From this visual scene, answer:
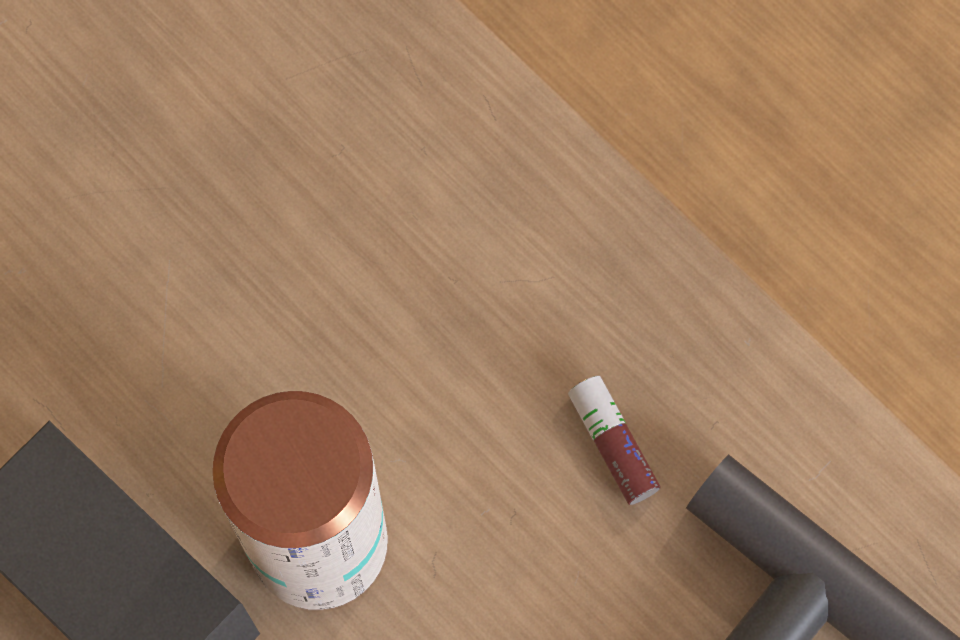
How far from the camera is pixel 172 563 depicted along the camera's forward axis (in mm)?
792

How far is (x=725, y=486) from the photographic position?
0.845m

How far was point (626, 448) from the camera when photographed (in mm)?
862

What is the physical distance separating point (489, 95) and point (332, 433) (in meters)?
0.226

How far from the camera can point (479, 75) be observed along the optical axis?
92.1 centimetres

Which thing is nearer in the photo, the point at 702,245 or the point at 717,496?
the point at 717,496

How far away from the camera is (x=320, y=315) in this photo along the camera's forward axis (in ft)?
2.926

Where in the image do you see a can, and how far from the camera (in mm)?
[303, 498], 734 mm

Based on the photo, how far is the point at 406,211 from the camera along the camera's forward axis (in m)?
0.904

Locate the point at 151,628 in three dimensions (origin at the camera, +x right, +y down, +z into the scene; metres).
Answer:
(-0.115, 0.108, 0.785)

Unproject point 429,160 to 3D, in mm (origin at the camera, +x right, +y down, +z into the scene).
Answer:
(-20, -65, 910)

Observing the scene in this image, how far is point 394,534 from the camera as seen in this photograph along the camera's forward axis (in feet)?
2.843

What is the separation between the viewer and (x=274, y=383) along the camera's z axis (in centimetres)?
88.4

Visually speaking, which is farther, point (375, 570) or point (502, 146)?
point (502, 146)

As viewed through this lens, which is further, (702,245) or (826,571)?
(702,245)

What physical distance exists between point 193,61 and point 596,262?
18.6 cm

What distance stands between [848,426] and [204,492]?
25.2cm

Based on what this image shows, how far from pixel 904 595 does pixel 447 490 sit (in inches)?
7.01
